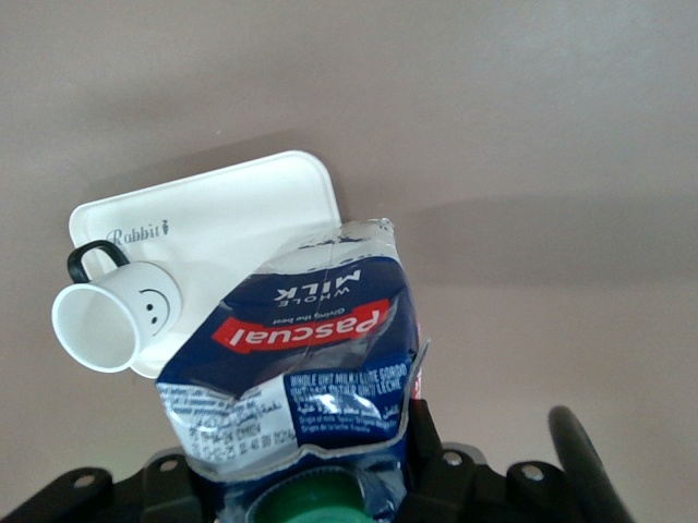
**Question:** Is the cup seen at <110, 317> in excess of 0.8 m from the lens? Write 1 for yes and 0 for no.
**Answer:** 0

**Question:** Work out how far the tray seen at <239, 207> is from the camera's viewpoint. Report lengths in m. Round it.
**Answer:** ~0.42 m

**Question:** Camera-to-milk seen at <311, 348> range? Report lengths in m. Round it.
**Answer:** ~0.11 m

**Question:** Point <87, 168> is how far from the camera? Report lengths in m. Round it.
**Answer:** ~0.45 m

**Question:** Find the distance between point <347, 166> and the camera. Report lengths in m. Round it.
**Answer:** ~0.40 m

**Question:** From where the camera stands, is point <600, 420> or point <395, 56> closer?
**Answer:** point <395, 56>

